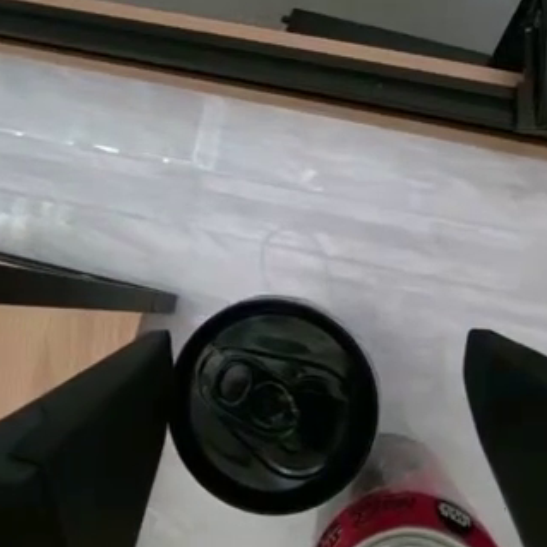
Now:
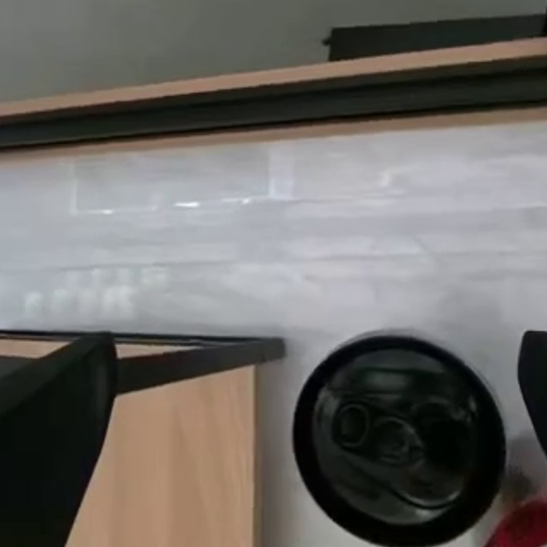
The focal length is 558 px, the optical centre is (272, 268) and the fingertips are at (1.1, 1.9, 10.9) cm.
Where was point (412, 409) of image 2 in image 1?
[296, 378]
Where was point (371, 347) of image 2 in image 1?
[268, 309]
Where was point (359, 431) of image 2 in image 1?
[238, 390]
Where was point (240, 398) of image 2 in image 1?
[120, 341]
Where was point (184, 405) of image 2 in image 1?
[60, 334]
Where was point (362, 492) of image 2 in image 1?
[226, 451]
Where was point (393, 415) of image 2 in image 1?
[276, 381]
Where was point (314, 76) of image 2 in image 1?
[277, 41]
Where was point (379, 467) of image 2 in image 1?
[250, 429]
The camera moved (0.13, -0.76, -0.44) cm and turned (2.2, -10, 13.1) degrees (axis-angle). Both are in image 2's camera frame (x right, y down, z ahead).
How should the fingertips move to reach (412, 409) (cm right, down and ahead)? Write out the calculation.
Same point in image 1: (296, 378)
Lens distortion: small
Corrected for the turn = (296, 378) rotated by (-2.2, 10, -13.1) degrees = (423, 384)
Parallax in y = 384 - 409 = -25 px
Pixels from centre = 384 - 268 = 116 px
Depth = (focal length * move down - pixels from centre * move ahead) / parallax = (558 * (-0.76) - 116 * (-0.44)) / (-25) = (-424.08 - (-51.04)) / (-25) = -373.04 / (-25) = 14.9 cm
Right of the camera = (x - centre x) * depth / focal length = (412 - 272) * 14.9 / 558 = 3.7 cm
Down from the camera = (y - centre y) * depth / focal length = (409 - 268) * 14.9 / 558 = 3.8 cm
From the fingertips = (right, down, depth) - fingertips = (3.7, 3.8, 14.9) - (1.1, 1.9, 10.9) = (2.6, 1.9, 4.0) cm
Is that point where the fingertips would close? no
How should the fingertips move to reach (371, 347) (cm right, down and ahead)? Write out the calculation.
Same point in image 1: (268, 309)
Lens distortion: small
Corrected for the turn = (268, 309) rotated by (-2.2, 10, -13.1) degrees = (378, 320)
Parallax in y = 320 - 347 = -27 px
Pixels from centre = 320 - 268 = 52 px
Depth = (focal length * move down - pixels from centre * move ahead) / parallax = (558 * (-0.76) - 52 * (-0.44)) / (-27) = (-424.08 - (-22.88)) / (-27) = -401.2 / (-27) = 14.9 cm
Right of the camera = (x - centre x) * depth / focal length = (371 - 272) * 14.9 / 558 = 2.6 cm
Down from the camera = (y - centre y) * depth / focal length = (347 - 268) * 14.9 / 558 = 2.1 cm
From the fingertips = (right, down, depth) - fingertips = (2.6, 2.1, 14.9) - (1.1, 1.9, 10.9) = (1.5, 0.2, 4.0) cm
Is that point where the fingertips would close? no
